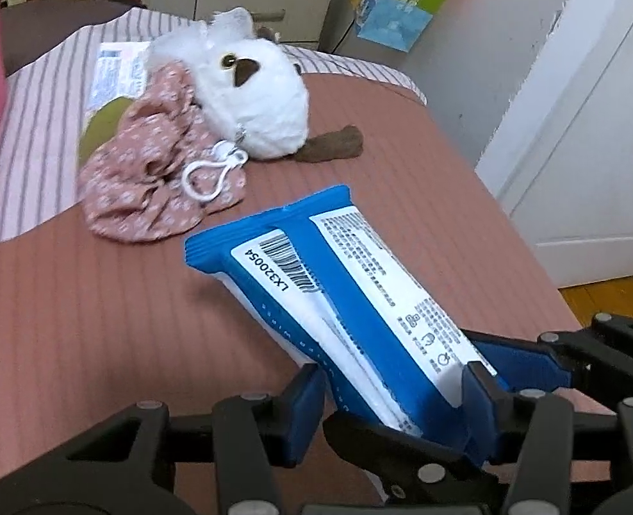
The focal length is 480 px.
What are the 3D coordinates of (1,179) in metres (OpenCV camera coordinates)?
(-0.208, -0.050, 0.260)

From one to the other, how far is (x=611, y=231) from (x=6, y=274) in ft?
4.077

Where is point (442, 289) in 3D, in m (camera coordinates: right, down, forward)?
(0.077, 0.020, 0.287)

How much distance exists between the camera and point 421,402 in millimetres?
151

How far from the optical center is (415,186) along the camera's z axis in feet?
1.137

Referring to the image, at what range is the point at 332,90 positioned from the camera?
16.02 inches

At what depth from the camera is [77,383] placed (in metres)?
0.200

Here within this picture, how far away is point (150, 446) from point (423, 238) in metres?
0.259

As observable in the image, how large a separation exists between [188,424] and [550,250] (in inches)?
43.49

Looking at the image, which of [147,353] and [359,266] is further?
[147,353]

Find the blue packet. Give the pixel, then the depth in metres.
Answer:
(347,297), 0.171 metres

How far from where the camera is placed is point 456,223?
33.2 centimetres

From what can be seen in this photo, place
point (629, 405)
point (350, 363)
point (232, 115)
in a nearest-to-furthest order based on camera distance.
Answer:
point (629, 405) → point (350, 363) → point (232, 115)

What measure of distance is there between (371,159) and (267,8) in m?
0.891

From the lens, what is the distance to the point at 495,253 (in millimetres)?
322

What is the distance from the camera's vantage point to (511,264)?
32.0 centimetres

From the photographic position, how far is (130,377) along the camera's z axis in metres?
0.209

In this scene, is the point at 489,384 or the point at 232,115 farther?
the point at 232,115
